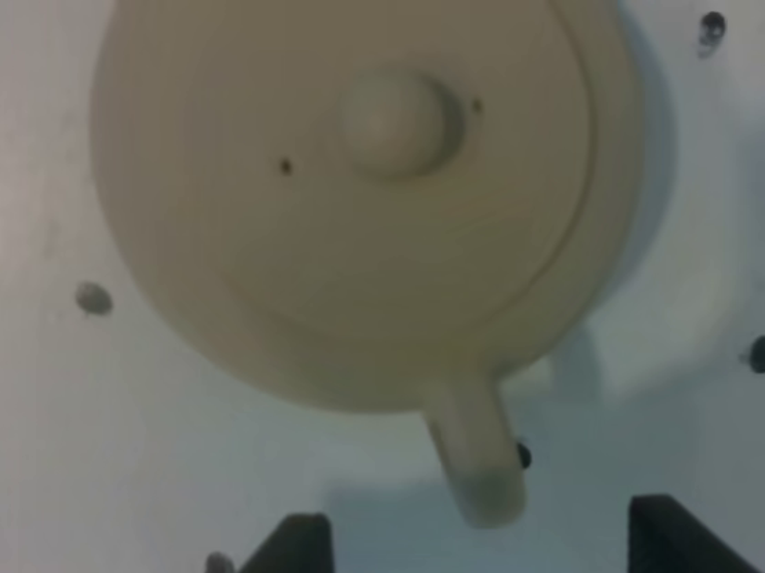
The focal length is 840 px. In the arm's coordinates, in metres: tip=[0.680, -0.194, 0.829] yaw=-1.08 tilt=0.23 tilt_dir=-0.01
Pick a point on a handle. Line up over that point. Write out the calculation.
Handle: at (476, 462)
Going straight down, the gripper lands at: (447, 505)
Offset right in the picture ≈ 0.004 m
Offset up in the picture ≈ 0.008 m
Picture right, in the arm's axes = (cos(yaw), sin(yaw)) = (cos(-1.08), sin(-1.08)) = (0.471, -0.882)
Picture up, in the arm's axes = (-sin(yaw), cos(yaw)) = (0.882, 0.471)
Move = offset right · picture right + offset up · picture up = 0.004 · (0.471, -0.882) + 0.008 · (0.882, 0.471) = (0.009, 0.000) m
Goal = tip + move = (0.680, -0.194) + (0.009, 0.000) = (0.689, -0.194) m
Distance to move = √(0.009² + 0.000²) = 0.009 m
Already lined up (within 0.02 m)? 0.009 < 0.02, so yes
